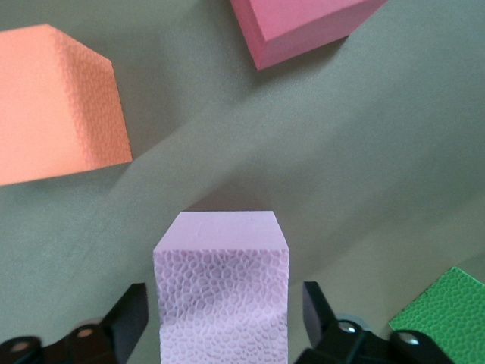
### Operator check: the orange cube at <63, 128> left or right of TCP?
left

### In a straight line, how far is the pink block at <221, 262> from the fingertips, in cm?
4.3 cm

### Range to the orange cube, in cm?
12.1 cm

